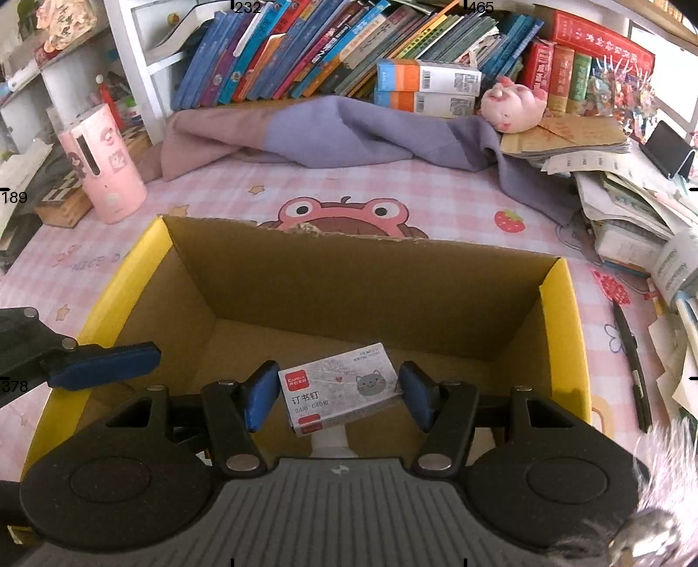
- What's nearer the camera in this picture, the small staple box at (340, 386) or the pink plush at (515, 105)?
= small staple box
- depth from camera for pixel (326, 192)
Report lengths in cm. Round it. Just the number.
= 38
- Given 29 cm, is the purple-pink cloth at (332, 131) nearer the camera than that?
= No.
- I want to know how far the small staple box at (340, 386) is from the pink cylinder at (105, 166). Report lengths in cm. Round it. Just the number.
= 42
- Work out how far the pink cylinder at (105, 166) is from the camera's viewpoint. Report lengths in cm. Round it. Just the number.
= 33
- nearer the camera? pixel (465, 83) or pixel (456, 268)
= pixel (456, 268)
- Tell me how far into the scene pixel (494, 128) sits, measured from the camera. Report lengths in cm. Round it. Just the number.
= 36
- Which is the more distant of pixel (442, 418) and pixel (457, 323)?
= pixel (457, 323)
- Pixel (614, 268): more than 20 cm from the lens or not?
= Yes.
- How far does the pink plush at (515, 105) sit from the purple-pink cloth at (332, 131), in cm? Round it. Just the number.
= 25
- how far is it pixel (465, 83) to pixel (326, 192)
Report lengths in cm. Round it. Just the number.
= 26
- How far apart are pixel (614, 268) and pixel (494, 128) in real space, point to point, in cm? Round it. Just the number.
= 24
